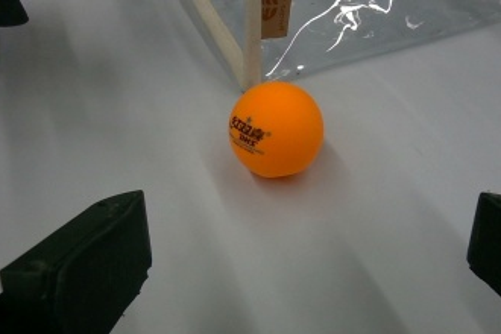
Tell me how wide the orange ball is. approx. 0.037 m
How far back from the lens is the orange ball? approx. 0.122 m
